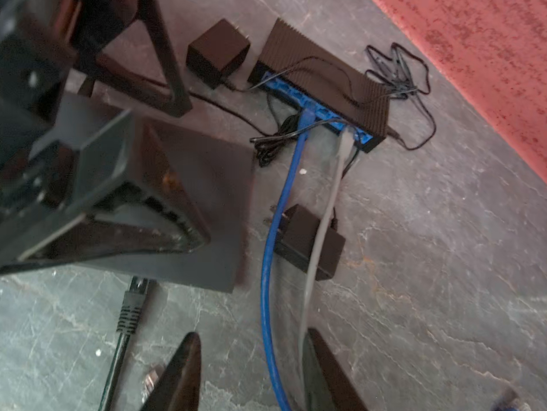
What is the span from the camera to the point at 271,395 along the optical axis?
0.707ft

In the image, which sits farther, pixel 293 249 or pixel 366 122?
pixel 366 122

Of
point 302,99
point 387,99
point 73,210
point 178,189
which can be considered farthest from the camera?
point 387,99

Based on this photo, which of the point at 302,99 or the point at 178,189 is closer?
the point at 178,189

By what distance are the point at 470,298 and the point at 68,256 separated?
352 mm

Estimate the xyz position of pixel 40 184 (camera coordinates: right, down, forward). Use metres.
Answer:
(-0.060, -0.005, 0.070)

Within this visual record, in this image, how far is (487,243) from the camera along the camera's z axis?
0.35 metres

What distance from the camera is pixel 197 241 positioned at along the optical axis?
0.14m

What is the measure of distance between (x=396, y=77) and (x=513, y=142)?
0.20 meters

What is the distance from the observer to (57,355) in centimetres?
16.9

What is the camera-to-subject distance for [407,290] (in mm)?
289

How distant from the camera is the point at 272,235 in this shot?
8.52 inches

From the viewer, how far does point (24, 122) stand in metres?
0.07

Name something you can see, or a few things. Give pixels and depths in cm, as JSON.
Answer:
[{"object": "black plug", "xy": [133, 303], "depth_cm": 17.8}]

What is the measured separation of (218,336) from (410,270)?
0.629 feet

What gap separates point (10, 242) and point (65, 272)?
4.90 inches

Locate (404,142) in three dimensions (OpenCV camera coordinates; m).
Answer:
(0.147, -0.069, 0.344)

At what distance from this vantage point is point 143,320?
193 mm
